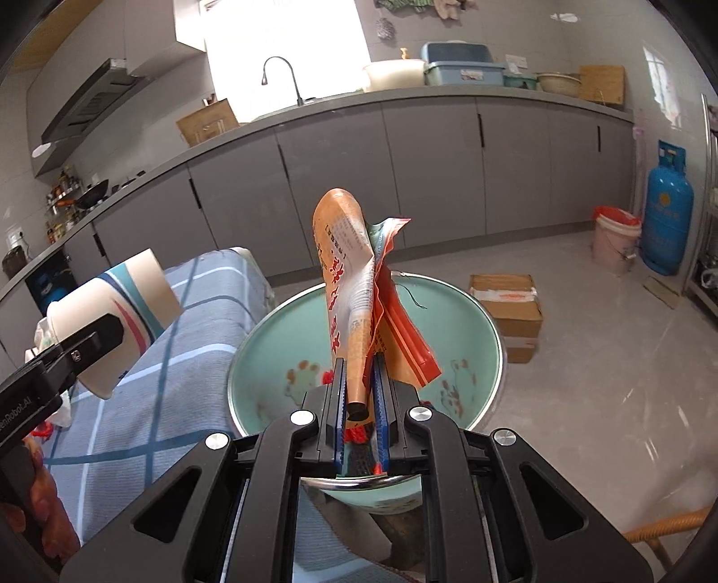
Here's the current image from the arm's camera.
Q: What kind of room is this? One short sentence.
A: It's a kitchen with grey cabinets and a tiled floor.
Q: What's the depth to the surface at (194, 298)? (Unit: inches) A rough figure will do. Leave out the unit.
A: 13
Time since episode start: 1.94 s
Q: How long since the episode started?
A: 1.94 s
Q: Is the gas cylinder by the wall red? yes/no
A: No, it's blue.
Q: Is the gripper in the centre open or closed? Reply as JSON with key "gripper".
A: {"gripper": "closed"}
